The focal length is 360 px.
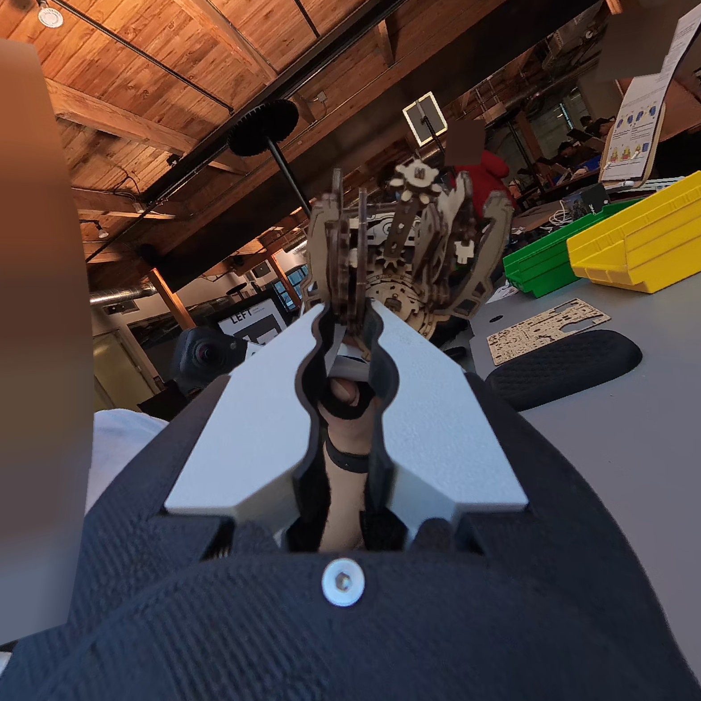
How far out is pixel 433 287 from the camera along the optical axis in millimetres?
147

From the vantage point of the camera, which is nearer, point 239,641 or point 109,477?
point 239,641

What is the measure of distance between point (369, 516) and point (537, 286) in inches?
28.49

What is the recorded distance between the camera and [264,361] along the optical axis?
0.325ft

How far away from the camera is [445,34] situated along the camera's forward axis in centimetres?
419.0

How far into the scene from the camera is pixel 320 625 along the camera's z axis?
1.89 inches

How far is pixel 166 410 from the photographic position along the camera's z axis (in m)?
3.225

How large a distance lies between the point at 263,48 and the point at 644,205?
4.149 m

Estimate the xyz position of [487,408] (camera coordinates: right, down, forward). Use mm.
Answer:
(31, 13, 85)

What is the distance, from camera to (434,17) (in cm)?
414.2

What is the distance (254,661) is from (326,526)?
0.347 m

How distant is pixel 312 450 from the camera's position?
2.95 inches

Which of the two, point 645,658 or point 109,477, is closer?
point 645,658

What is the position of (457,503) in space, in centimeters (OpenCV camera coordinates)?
(1.9, 2.7, 6.5)

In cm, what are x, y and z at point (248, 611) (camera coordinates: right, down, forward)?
(-1.4, 3.4, 4.9)

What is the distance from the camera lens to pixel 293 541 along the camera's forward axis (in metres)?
0.316

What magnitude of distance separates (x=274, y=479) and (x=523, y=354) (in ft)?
1.965

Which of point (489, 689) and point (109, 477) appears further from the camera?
point (109, 477)

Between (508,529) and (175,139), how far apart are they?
189.57 inches

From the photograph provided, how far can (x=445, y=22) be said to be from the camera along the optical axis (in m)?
4.145

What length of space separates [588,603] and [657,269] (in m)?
0.654
